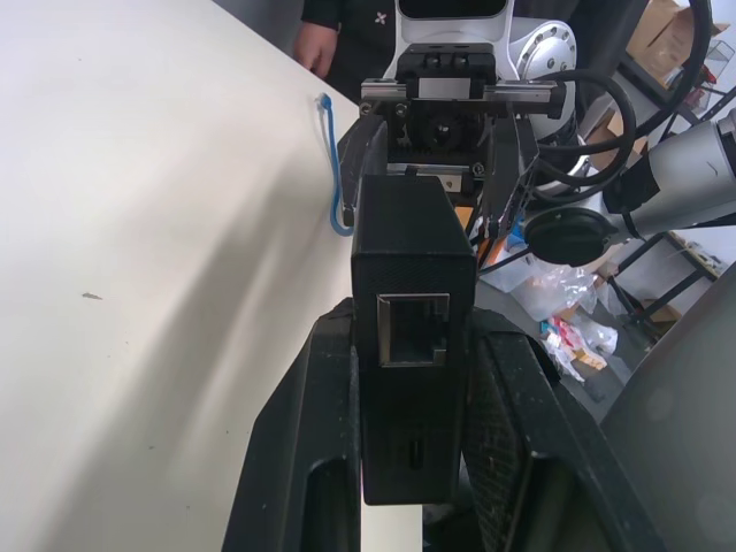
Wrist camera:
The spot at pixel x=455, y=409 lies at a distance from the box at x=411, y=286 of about 25 mm.
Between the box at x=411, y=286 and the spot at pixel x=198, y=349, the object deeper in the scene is the spot at pixel x=198, y=349.
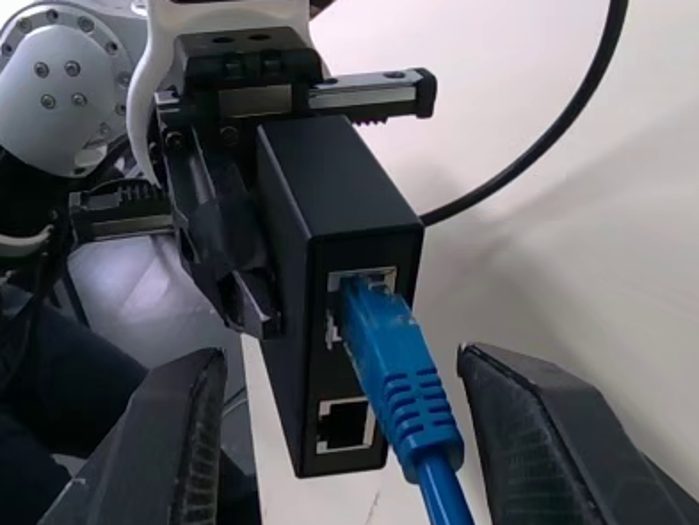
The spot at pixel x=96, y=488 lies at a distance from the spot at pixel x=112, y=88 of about 212 mm.
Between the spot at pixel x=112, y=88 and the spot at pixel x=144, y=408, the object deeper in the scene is the spot at pixel x=112, y=88.
